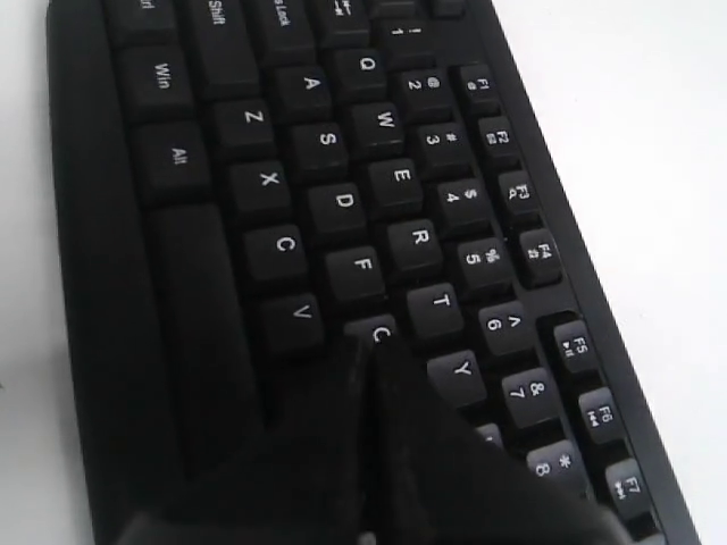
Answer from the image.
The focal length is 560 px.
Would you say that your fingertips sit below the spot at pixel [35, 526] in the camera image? No.
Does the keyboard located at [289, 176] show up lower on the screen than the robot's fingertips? No.
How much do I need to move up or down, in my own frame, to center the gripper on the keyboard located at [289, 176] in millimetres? Up: 38 millimetres.
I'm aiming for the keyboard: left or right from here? Left.
